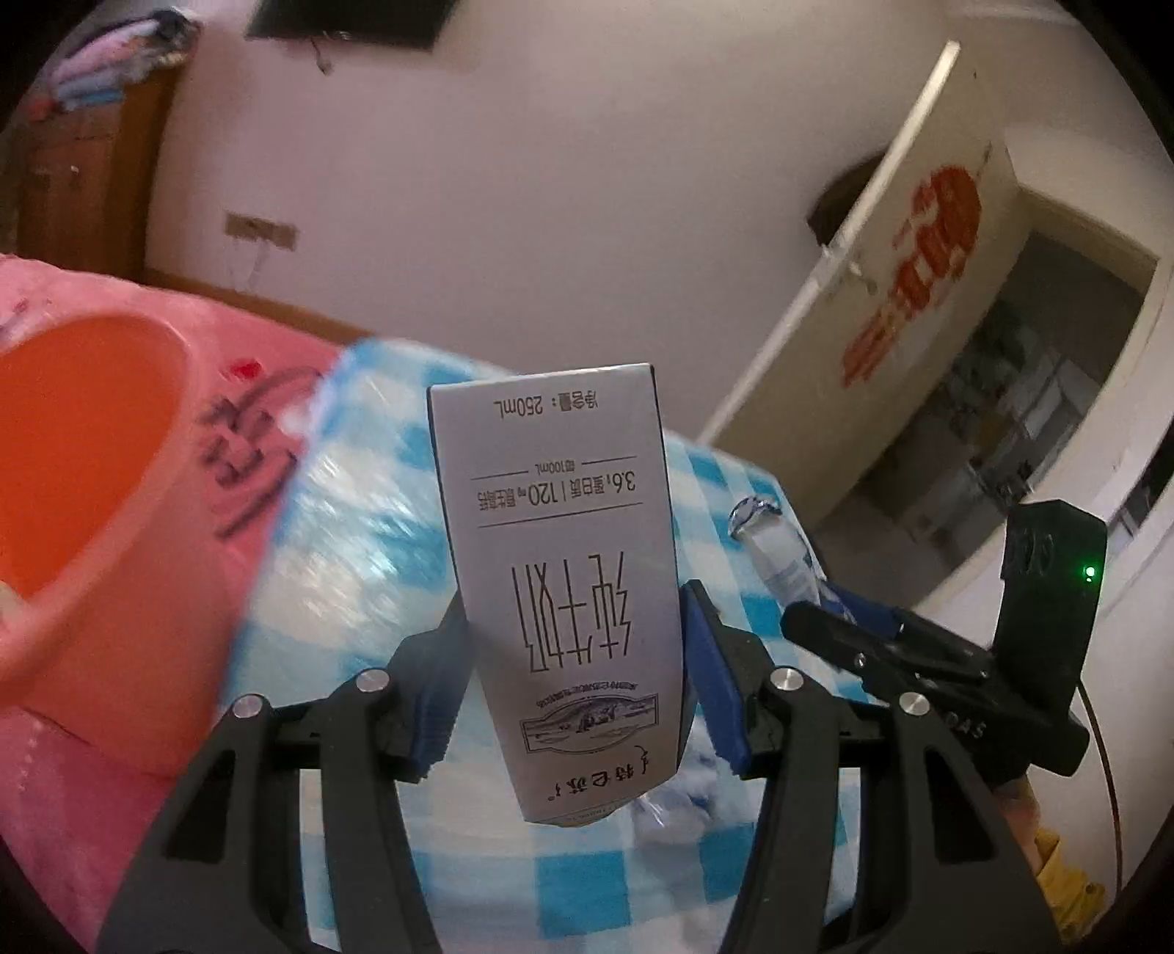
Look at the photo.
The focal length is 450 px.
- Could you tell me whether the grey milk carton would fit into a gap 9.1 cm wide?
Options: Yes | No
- Yes
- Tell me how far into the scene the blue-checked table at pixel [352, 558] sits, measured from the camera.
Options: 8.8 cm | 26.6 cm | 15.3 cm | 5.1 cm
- 26.6 cm
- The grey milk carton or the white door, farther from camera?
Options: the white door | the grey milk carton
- the white door
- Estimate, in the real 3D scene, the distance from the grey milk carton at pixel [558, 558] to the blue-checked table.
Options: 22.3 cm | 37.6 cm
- 22.3 cm
